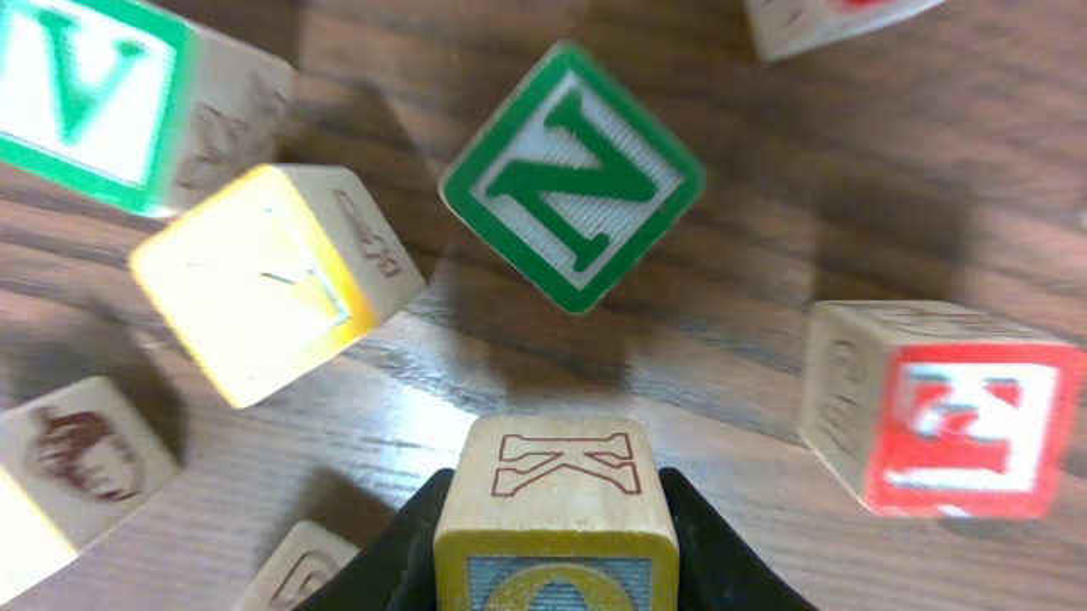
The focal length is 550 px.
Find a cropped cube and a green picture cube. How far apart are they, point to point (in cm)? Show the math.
Cropped cube: pixel (277, 272), depth ≈ 8.6 cm
Green picture cube: pixel (571, 184), depth ≈ 8.1 cm
Gap in the image plane ≈ 4.8 cm
Depth gap = 8.6 − 8.1 = 0.5 cm
Straight-line distance = √(gap in the image plane² + depth gap²) = √(4.8² + 0.5²) = 4.8 cm
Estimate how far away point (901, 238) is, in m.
0.111
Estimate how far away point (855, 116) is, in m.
0.106
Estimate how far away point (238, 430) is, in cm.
12.7
